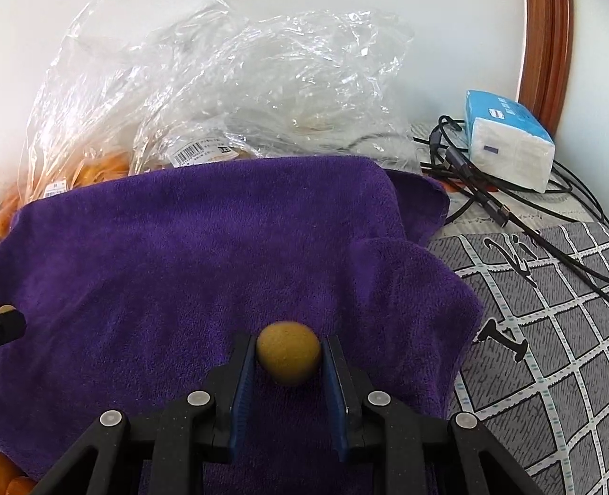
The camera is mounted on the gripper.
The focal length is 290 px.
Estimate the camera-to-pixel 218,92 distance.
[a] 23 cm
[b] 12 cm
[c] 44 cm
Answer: a
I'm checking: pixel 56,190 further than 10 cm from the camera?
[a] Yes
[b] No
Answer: a
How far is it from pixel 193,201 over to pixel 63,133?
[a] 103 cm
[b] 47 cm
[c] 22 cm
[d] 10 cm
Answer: c
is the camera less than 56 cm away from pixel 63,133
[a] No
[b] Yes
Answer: b
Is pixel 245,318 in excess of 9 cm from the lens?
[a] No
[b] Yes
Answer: b
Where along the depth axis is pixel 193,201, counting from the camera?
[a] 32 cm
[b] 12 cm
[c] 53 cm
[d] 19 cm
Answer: d
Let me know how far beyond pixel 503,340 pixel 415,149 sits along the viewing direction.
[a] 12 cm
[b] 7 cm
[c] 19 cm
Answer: a
